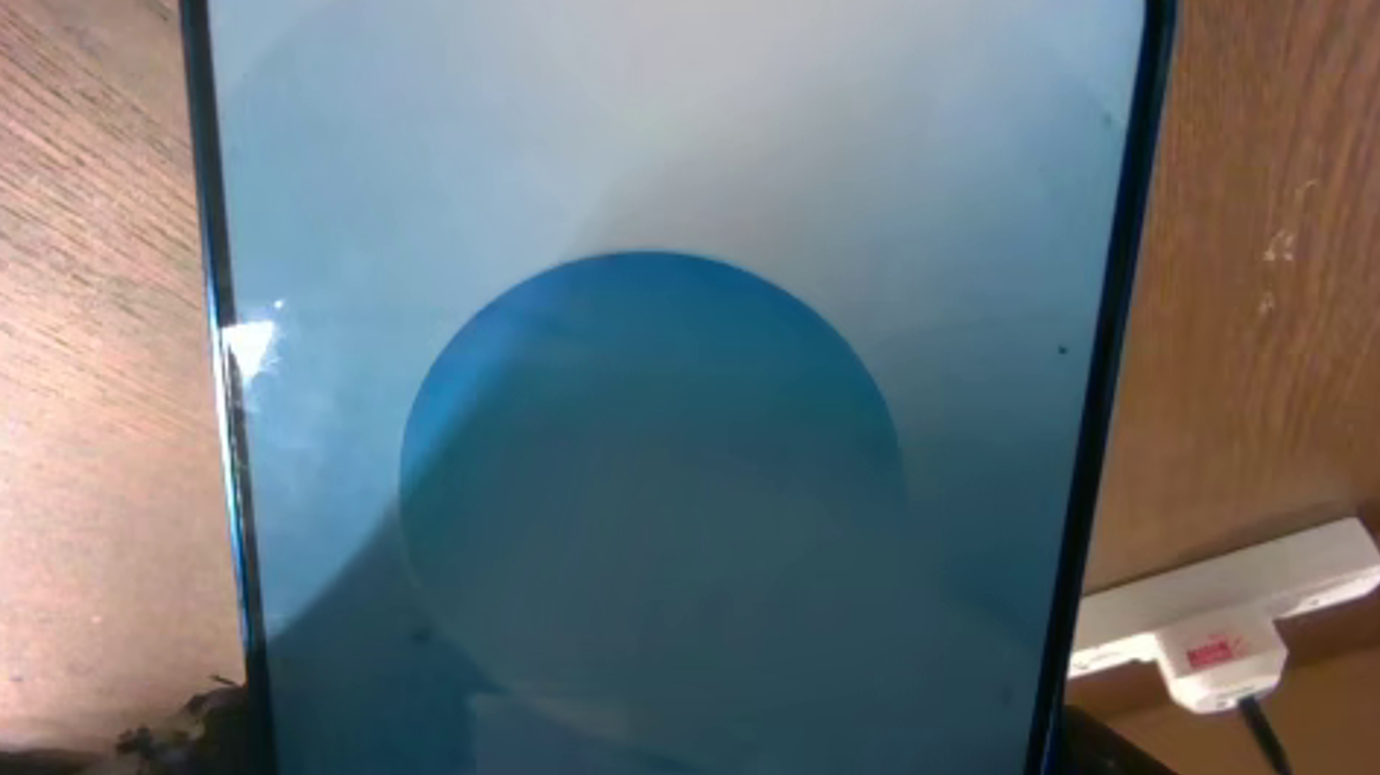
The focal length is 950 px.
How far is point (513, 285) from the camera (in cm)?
7.5
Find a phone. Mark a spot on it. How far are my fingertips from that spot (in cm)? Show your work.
Where the fingertips would meet: at (656, 750), depth ≈ 9.5 cm
Phone: at (673, 165), depth ≈ 7.1 cm
Forward = object depth - fingertip depth = 7.1 - 9.5 = -2.4 cm
Right of the fingertips ≈ 0.2 cm
Down from the fingertips ≈ -5.2 cm
Straight-line distance = √(forward² + right² + down²) = √((-2.4)² + 0.2² + (-5.2)²) = 5.7 cm
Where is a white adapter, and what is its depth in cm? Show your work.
Location: (1185, 618)
Edges: (1209, 559), (1248, 694)
Size in the image = √((1248 - 1209)² + (694 - 559)²) = 141 px
Actual size ≈ 6.2 cm
Depth = focal length × actual size / size in the image = 950 × 6.2 / 141 = 41.8 cm
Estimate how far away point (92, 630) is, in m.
0.294
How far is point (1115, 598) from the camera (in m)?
0.454
